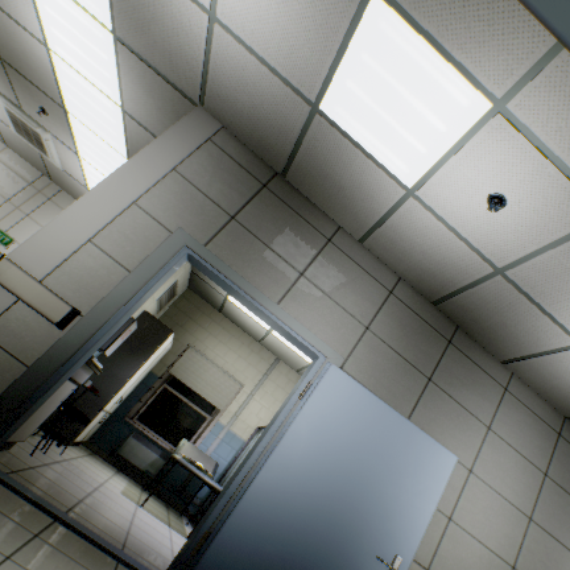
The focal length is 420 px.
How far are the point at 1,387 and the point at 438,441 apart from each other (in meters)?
3.55

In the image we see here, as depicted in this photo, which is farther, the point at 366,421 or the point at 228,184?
the point at 228,184

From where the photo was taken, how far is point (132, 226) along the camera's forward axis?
374 cm

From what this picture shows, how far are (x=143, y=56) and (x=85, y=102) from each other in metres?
1.77

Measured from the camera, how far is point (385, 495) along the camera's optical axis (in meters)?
3.32

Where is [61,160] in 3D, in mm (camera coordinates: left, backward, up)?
(3651, -7675, 2031)

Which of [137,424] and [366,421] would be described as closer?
[366,421]

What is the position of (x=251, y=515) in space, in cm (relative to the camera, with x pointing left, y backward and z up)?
(24, -310, -173)

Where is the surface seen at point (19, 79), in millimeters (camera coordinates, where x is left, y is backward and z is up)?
(3499, -6321, 2712)

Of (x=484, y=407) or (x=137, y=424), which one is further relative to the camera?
(x=137, y=424)

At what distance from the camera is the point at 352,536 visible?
124 inches

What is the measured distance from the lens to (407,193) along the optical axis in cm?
343

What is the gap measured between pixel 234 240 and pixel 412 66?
2.03 m

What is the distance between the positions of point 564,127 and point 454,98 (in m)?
0.67

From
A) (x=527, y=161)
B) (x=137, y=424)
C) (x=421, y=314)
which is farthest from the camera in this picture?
(x=137, y=424)

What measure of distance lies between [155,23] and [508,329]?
4.14 metres

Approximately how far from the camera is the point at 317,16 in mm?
2841

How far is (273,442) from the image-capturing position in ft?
11.1

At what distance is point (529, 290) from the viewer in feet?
10.9

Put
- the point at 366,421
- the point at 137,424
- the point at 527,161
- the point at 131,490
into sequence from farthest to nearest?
the point at 137,424, the point at 131,490, the point at 366,421, the point at 527,161

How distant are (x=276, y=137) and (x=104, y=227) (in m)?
1.65

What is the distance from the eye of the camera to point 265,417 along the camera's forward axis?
837 centimetres

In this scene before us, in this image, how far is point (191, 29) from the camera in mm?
3633
